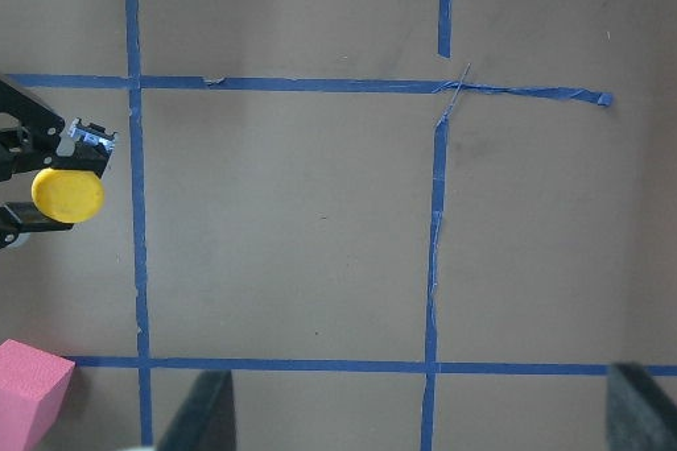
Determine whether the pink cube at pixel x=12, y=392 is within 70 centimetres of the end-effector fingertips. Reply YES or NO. YES
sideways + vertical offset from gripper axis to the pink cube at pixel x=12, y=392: left by 28.4 centimetres, then down by 14.8 centimetres
